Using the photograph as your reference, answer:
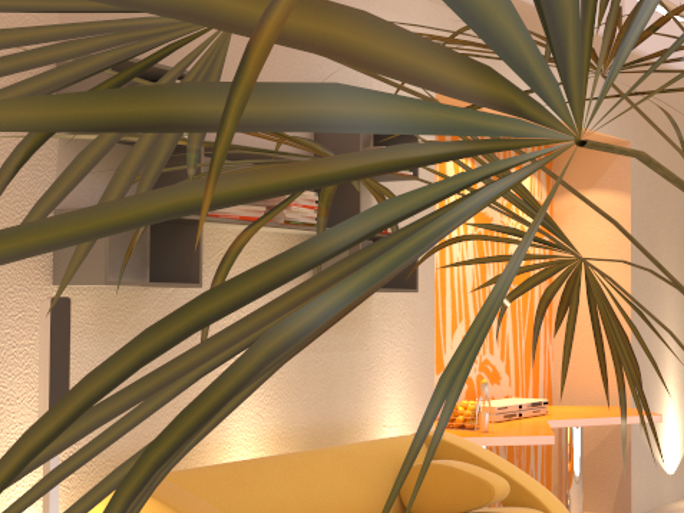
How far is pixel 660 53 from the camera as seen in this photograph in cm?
268

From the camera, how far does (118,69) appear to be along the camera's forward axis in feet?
15.1

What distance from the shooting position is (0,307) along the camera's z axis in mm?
4286

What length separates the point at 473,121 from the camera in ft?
2.39

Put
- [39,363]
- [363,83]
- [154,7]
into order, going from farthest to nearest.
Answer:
[363,83] > [39,363] > [154,7]

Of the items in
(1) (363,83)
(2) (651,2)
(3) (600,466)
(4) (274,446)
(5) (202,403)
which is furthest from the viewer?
(3) (600,466)

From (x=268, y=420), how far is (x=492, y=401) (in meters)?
2.65

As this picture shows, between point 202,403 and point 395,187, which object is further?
point 395,187

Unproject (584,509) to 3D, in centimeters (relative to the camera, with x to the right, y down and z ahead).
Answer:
(171, 178, 887)

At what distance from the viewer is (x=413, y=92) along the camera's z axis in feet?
5.26

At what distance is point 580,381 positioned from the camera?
8.93 meters

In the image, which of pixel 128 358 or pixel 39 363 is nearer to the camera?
pixel 128 358

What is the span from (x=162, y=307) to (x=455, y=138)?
3.49 metres

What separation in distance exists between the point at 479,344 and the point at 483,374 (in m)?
7.39

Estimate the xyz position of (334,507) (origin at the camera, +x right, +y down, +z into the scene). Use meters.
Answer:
(-0.03, 1.01, 5.11)

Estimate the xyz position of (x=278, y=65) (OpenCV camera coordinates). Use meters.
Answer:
(-0.27, -0.83, 5.53)

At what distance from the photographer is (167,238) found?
481 cm

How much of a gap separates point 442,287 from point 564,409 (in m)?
1.35

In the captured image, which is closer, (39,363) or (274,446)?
(39,363)

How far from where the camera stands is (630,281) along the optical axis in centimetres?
874

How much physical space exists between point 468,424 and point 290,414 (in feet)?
5.58

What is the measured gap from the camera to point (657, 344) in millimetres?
9124

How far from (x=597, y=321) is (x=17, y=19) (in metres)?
2.31
